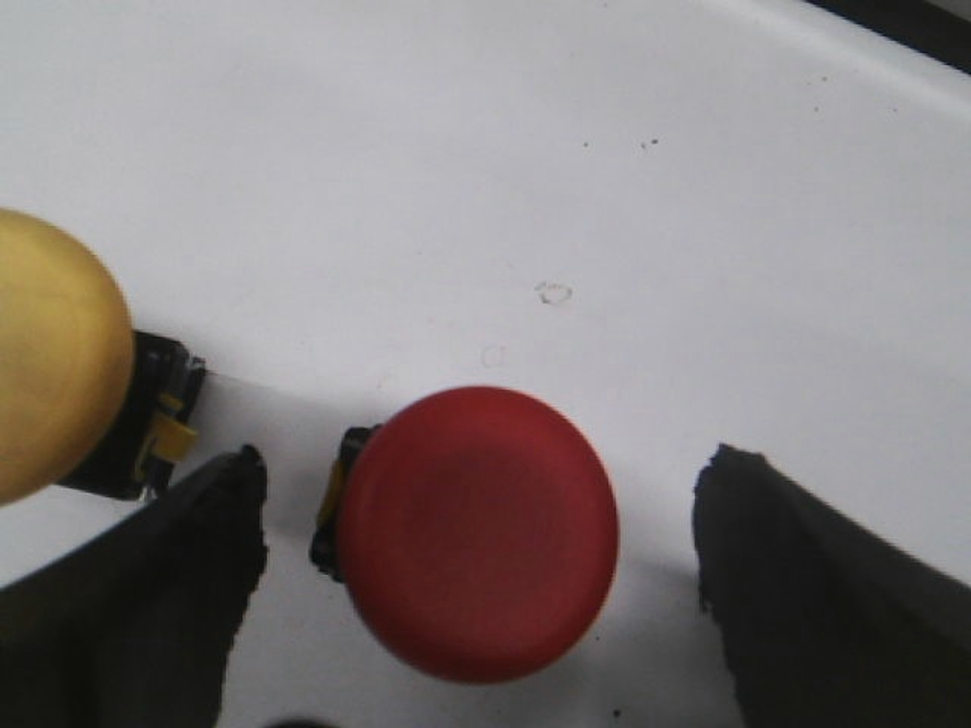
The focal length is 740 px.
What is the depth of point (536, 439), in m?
0.104
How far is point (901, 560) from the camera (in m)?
0.081
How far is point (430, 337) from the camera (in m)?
0.182
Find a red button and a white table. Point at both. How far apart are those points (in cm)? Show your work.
Red button: pixel (478, 551), depth ~ 9.8 cm
White table: pixel (457, 182), depth ~ 19.3 cm
Difference in the image plane ~ 6.8 cm
Depth difference = 19.3 - 9.8 = 9.5 cm
Total distance = sqrt(difference in the image plane**2 + depth difference**2) = sqrt(6.8**2 + 9.5**2) = 11.7 cm
